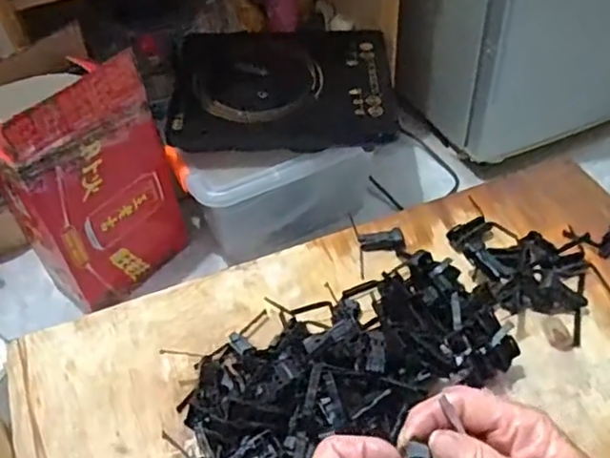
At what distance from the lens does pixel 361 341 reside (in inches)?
20.13

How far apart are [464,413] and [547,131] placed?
1045 millimetres

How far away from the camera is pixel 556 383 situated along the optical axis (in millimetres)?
536

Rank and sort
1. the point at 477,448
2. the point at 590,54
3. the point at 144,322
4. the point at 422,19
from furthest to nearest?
the point at 590,54 → the point at 422,19 → the point at 144,322 → the point at 477,448

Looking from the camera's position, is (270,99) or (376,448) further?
(270,99)

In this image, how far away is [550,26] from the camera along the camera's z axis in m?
1.20

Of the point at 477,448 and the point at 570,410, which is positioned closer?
the point at 477,448

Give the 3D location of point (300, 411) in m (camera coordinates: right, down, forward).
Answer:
(-0.003, 0.135, 0.456)

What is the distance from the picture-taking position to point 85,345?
1.933 ft

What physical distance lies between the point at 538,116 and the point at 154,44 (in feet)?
2.49

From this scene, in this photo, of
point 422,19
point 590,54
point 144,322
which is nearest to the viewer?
point 144,322

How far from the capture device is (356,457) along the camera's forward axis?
1.095 feet

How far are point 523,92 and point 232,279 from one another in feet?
2.80

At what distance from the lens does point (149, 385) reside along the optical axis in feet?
1.82

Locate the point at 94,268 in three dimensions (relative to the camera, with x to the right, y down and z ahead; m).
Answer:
(-0.312, 0.059, 0.916)

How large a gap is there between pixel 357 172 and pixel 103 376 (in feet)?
2.14

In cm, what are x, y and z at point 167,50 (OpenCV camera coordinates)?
(-23.5, -30.5, 105.5)

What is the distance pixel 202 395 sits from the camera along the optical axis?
522mm

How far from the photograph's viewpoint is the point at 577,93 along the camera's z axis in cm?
121.8

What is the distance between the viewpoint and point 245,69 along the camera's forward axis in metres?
0.99

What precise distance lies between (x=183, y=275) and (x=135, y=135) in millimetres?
289

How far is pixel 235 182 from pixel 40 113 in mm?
295
